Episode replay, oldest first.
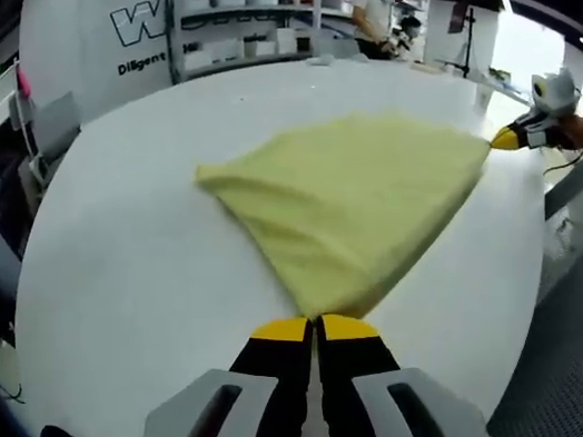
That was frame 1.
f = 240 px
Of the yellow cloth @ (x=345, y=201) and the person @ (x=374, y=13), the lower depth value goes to the yellow cloth.
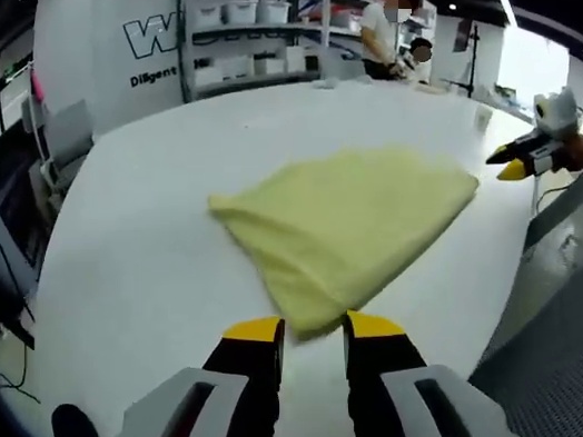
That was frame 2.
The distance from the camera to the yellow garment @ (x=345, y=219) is 0.26 meters.
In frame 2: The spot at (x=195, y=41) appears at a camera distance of 1.88 meters.
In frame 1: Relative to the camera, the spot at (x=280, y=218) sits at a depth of 0.18 meters.
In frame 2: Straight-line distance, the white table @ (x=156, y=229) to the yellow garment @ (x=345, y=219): 0.24 meters.
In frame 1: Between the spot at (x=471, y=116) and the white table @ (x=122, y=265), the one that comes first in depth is the white table @ (x=122, y=265).
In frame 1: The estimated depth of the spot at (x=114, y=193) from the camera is 0.24 meters.
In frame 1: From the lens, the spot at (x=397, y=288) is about 0.14 meters away.
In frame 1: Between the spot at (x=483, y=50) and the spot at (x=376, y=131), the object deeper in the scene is the spot at (x=483, y=50).
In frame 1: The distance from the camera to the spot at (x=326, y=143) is 0.28 meters.
